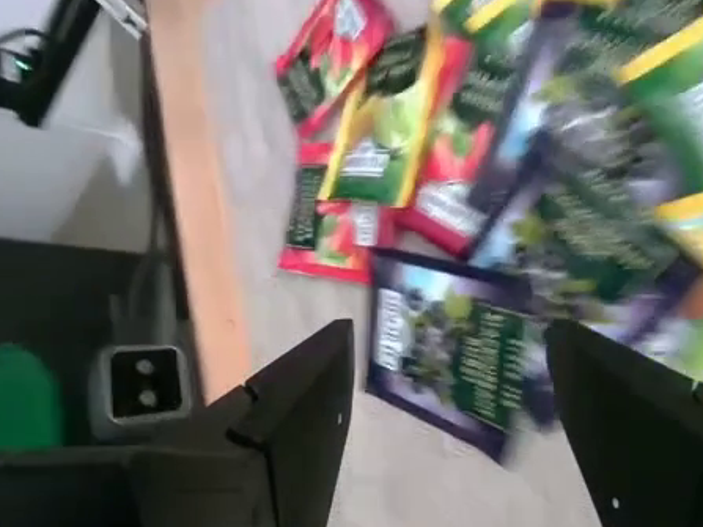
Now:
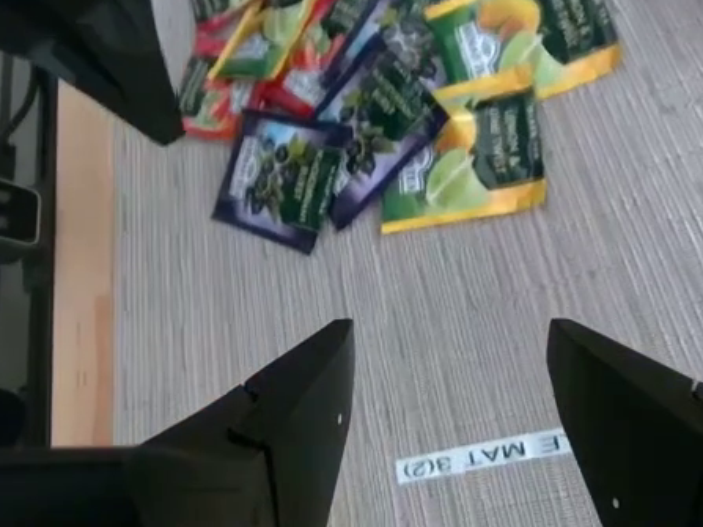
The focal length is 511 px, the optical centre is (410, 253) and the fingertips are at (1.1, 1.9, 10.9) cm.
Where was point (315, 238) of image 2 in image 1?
[506, 440]
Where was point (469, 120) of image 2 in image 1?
out of view
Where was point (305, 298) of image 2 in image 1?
[510, 521]
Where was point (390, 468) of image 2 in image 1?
out of view
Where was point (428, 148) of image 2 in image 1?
[677, 314]
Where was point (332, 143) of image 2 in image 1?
[507, 303]
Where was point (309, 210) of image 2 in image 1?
[493, 400]
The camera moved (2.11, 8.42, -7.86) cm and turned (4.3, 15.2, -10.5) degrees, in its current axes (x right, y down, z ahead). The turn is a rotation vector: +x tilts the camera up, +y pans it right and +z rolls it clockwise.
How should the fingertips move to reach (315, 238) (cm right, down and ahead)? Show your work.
Match in image 1: (506, 440)
Lens distortion: small
With the camera's turn undone = (506, 440) rotated by (-4.3, -15.2, 10.5) degrees = (331, 486)
Parallax in y = 486 - 238 = 248 px
Pixels from centre = 486 - 253 = 233 px
Depth = (focal length * move down - pixels from centre * move ahead) / parallax = (511 * 8.42 - 233 * (-7.86)) / 248 = (4302.62 - (-1831.38)) / 248 = 6134 / 248 = 24.7 cm
Right of the camera = (x - centre x) * depth / focal length = (315 - 410) * 24.7 / 511 = -4.6 cm
Down from the camera = (y - centre y) * depth / focal length = (238 - 253) * 24.7 / 511 = -0.7 cm
From the fingertips = (right, down, depth) - fingertips = (-4.6, -0.7, 24.7) - (1.1, 1.9, 10.9) = (-5.7, -2.6, 13.8) cm
Would the fingertips close on that exact spot? no
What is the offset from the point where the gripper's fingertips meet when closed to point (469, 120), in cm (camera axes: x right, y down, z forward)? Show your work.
Match in image 1: out of view, so can't triangulate
Depth: about 22.8 cm
Right of the camera = (x - centre x) * depth / focal length = (469 - 410) * 22.8 / 511 = 2.6 cm
Down from the camera = (y - centre y) * depth / focal length = (120 - 253) * 22.8 / 511 = -5.9 cm
From the fingertips = (right, down, depth) - fingertips = (2.6, -5.9, 22.8) - (1.1, 1.9, 10.9) = (1.5, -7.8, 11.9) cm
Would the fingertips close on that exact spot? no
